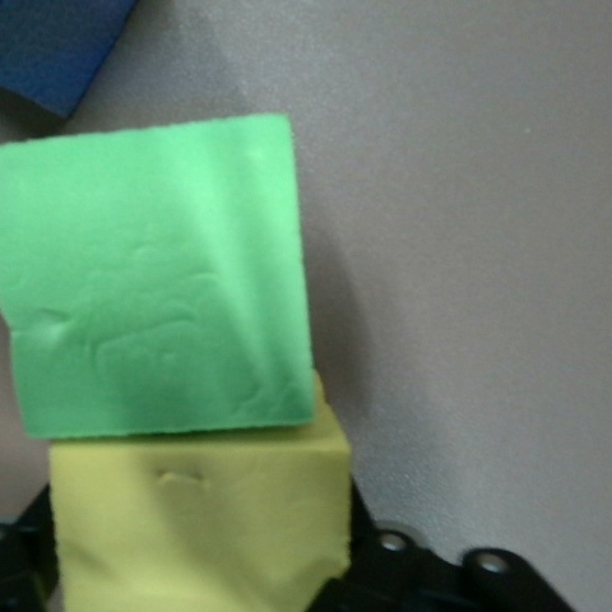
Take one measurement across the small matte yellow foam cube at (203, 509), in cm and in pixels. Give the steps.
True size ≈ 6.3 cm
Edges: (55, 525), (349, 494)
Size in pixels = √((349 - 55)² + (525 - 494)²) = 296 px
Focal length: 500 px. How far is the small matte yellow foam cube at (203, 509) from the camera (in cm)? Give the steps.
Distance = focal length · true size / size in pixels = 500 · 6.3 / 296 = 10.6 cm
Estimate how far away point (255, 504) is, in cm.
10.2
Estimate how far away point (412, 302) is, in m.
0.15
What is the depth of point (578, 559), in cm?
16.4
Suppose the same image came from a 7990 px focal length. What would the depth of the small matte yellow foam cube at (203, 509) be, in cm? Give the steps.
Distance = focal length · true size / size in pixels = 7990 · 6.3 / 296 = 170.1 cm
